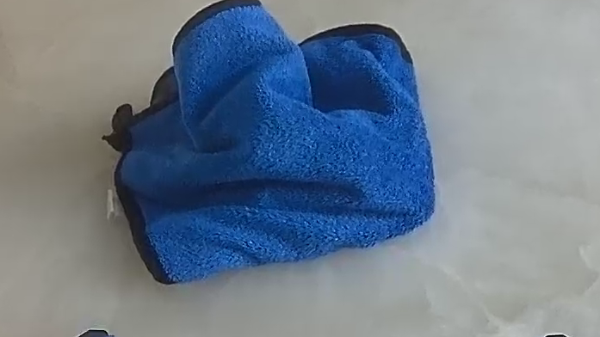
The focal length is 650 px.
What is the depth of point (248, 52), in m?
0.35
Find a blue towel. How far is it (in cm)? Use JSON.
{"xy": [269, 148], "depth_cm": 32.2}
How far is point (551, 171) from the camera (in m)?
0.37
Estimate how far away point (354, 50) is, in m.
0.41
